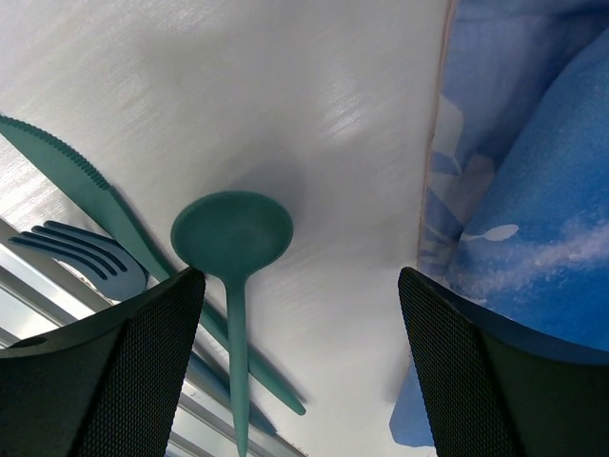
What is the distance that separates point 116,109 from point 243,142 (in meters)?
0.04

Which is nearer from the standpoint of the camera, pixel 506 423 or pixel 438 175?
pixel 506 423

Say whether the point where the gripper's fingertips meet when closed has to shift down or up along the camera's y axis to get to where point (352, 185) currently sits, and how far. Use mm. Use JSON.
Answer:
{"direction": "up", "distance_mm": 33}

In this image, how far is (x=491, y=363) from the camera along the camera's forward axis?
0.08 meters

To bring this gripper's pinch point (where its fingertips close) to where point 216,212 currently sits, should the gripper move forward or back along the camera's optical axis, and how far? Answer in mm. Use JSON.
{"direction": "back", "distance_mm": 19}

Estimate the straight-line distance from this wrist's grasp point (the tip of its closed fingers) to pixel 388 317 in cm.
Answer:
5.3

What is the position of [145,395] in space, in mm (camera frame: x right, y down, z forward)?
(-42, 43, 96)

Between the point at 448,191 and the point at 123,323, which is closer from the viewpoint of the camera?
the point at 123,323

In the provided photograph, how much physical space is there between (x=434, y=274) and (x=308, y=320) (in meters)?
0.06

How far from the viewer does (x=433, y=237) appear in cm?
14.4

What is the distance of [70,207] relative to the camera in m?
0.13

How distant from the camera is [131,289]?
0.15 metres

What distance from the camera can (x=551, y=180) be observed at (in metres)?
0.11

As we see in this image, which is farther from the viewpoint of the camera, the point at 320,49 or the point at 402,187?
the point at 402,187

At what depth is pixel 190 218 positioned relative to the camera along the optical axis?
13.1cm

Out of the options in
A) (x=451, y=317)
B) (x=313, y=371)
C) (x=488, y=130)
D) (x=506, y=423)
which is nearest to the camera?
(x=506, y=423)

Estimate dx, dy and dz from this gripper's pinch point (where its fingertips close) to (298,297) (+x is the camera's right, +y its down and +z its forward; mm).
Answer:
(0, 12, 12)

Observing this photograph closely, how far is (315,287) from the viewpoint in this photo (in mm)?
159

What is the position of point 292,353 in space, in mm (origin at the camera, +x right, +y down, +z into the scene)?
(-7, 62, 182)

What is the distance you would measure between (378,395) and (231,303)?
0.11 meters

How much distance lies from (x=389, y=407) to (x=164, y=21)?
0.22 metres

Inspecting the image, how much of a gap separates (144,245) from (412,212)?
0.10 metres

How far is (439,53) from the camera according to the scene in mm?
110

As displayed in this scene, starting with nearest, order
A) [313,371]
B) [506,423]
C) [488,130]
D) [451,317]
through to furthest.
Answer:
[506,423]
[451,317]
[488,130]
[313,371]

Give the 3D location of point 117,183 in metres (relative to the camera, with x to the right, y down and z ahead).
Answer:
(-0.064, -0.015, 0.126)

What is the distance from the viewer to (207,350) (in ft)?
0.57

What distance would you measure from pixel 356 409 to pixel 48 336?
18.1 cm
